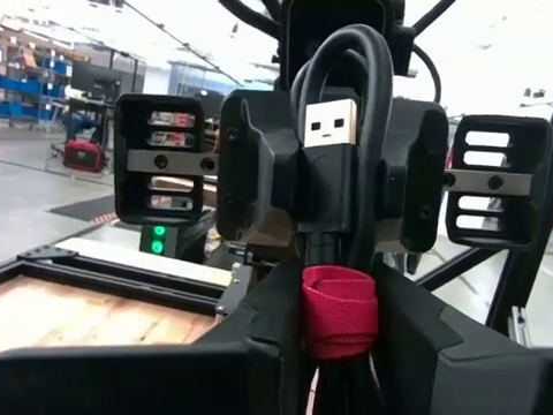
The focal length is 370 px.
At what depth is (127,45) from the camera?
17.408ft

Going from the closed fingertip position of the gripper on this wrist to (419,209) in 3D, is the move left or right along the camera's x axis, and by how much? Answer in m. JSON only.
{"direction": "right", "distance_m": 0.031}

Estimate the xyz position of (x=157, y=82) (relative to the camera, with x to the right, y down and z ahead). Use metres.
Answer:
(-1.661, -1.754, 5.382)

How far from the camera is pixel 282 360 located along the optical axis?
0.210 ft

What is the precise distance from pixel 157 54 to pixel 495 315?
563.1 cm

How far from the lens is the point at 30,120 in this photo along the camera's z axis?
18.063 ft

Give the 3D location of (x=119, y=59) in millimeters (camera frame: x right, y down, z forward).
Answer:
(-2178, -2062, 5371)

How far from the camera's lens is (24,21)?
528.5 centimetres

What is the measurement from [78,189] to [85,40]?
95.76 inches

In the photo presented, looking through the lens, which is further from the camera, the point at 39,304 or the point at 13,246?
the point at 13,246

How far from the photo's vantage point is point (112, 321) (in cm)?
51.6

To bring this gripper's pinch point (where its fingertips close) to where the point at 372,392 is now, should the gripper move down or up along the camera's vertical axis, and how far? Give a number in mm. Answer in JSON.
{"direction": "down", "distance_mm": 23}

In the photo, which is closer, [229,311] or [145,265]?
[229,311]

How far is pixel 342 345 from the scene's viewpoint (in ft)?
0.274

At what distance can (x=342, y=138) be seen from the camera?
0.099 metres

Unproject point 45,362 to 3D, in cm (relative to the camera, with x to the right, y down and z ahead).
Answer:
(-2.2, 1.5, 3.6)

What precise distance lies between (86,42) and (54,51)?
0.448 meters

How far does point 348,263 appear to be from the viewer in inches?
3.74

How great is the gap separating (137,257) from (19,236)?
258.1 cm

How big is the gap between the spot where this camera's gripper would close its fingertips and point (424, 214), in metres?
0.042

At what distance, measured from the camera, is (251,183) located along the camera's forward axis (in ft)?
0.419

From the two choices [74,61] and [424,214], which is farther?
[74,61]

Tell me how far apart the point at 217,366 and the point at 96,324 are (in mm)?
539

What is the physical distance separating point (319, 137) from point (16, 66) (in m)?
6.510

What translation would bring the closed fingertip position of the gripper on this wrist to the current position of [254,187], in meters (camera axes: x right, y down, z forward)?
(-0.026, -0.027, 0.019)

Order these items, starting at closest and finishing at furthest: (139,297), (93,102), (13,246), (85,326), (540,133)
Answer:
(540,133)
(85,326)
(139,297)
(13,246)
(93,102)

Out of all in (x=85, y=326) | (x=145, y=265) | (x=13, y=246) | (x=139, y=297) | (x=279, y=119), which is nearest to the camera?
(x=279, y=119)
